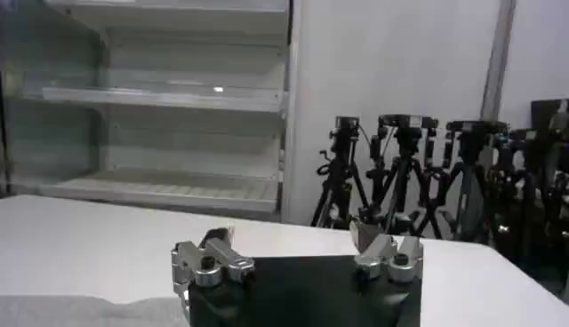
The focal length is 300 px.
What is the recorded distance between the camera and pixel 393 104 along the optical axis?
1.601 metres

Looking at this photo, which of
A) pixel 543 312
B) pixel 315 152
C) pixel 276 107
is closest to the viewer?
pixel 543 312

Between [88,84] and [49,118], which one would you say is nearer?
[49,118]

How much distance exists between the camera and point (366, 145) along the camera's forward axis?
5.234 ft

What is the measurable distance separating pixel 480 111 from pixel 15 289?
1943mm

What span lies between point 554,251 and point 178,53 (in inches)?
71.74

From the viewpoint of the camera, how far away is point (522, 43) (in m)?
1.551

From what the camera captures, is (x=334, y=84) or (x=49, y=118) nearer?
(x=49, y=118)

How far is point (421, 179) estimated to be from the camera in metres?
1.253

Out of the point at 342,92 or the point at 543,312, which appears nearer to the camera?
the point at 543,312

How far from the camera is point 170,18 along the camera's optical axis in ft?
3.923

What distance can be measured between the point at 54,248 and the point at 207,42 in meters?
1.166

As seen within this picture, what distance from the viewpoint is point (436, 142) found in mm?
1554

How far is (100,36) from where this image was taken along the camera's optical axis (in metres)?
1.391

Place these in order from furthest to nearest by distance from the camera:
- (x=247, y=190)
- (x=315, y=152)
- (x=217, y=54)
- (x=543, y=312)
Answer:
(x=315, y=152) > (x=217, y=54) > (x=247, y=190) > (x=543, y=312)

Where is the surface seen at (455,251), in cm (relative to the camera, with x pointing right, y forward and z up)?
(34.5, 60.1, -16.8)

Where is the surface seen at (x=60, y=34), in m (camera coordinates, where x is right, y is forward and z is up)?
(-0.922, 1.182, 0.547)

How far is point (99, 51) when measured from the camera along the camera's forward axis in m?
1.395

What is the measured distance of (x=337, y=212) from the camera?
113.9 centimetres

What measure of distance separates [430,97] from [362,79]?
1.281 feet

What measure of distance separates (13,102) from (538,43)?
7.811 feet

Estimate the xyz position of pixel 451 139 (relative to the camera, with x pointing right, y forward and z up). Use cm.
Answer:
(75.7, 135.8, 13.9)

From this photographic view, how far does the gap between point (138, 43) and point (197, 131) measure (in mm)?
511
